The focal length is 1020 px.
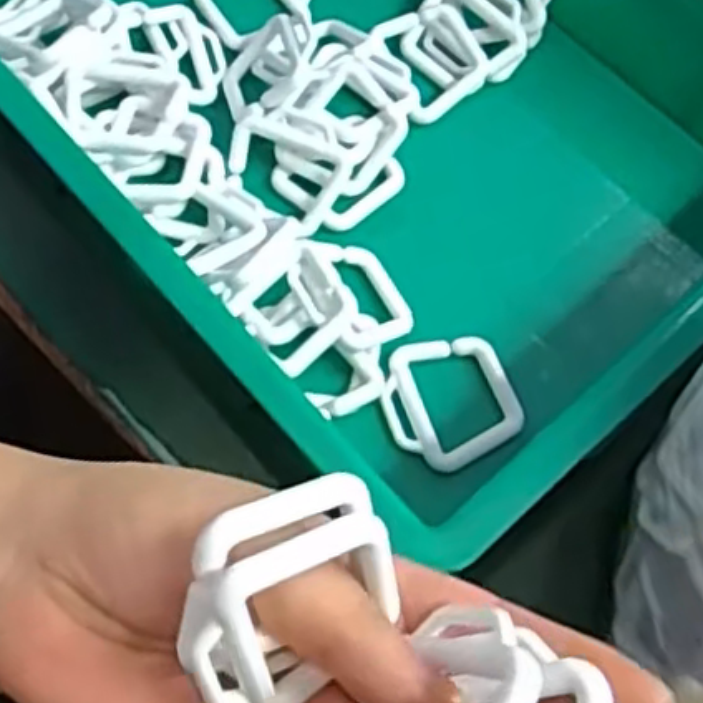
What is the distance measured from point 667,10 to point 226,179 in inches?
8.17

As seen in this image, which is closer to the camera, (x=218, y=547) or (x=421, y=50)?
(x=218, y=547)

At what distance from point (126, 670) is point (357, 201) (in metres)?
0.255

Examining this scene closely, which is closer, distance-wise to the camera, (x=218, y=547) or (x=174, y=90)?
(x=218, y=547)

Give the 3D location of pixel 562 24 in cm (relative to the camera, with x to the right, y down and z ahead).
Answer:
(10.2, -15.8, 48.9)

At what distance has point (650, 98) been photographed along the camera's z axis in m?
0.488

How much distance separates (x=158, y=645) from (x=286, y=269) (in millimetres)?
192

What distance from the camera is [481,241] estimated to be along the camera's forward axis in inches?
18.32

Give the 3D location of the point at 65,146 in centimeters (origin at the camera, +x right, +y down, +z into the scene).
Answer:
(-10.8, -7.7, 37.2)

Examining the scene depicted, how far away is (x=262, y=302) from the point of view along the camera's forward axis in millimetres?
422

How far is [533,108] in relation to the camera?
1.587 feet

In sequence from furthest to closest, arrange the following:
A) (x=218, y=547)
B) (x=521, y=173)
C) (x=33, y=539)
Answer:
(x=521, y=173)
(x=33, y=539)
(x=218, y=547)

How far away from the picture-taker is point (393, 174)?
1.494 ft

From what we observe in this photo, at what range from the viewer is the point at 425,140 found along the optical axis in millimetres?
469

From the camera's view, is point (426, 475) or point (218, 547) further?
point (426, 475)

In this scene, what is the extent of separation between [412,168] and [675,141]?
0.414 feet

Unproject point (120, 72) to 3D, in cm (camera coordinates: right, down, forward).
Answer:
(-10.2, -12.4, 43.5)

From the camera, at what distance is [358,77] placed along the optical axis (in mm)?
442

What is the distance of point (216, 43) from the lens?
0.480 m

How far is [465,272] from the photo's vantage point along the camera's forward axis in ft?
1.499

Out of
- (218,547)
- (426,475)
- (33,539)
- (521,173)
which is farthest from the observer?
(521,173)

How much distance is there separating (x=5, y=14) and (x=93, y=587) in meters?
0.296

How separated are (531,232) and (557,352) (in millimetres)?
62
